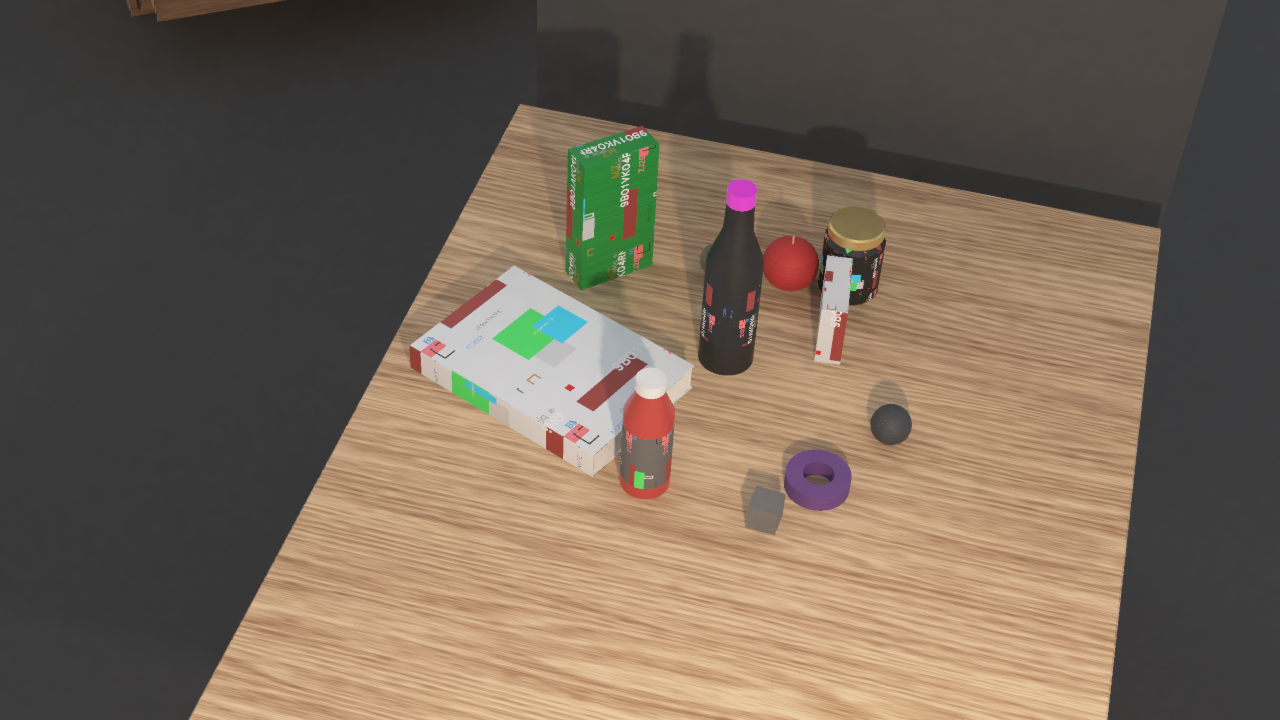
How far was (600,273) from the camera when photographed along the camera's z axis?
2.144 metres

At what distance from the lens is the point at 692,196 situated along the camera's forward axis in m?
2.277

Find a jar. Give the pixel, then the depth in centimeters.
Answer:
(858, 245), 208.3 centimeters

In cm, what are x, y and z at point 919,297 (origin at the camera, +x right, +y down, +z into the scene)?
(31.5, -7.0, 216.2)

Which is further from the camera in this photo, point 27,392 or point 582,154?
point 27,392

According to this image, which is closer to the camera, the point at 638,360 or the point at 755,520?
the point at 755,520

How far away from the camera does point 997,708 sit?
1753mm

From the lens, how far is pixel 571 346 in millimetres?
2033

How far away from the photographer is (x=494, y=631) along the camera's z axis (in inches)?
70.61

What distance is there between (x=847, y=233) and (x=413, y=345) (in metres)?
0.484

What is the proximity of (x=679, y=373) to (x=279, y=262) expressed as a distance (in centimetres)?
128.6

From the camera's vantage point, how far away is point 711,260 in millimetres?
1970

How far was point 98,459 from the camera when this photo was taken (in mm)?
2789

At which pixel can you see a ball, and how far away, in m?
[891, 424], 1.962 m

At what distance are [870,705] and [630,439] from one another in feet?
1.134

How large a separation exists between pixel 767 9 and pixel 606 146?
393mm

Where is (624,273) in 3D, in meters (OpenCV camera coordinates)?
(-0.017, -0.098, 2.165)

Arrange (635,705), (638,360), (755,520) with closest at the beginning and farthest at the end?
(635,705) → (755,520) → (638,360)

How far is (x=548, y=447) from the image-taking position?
77.26 inches
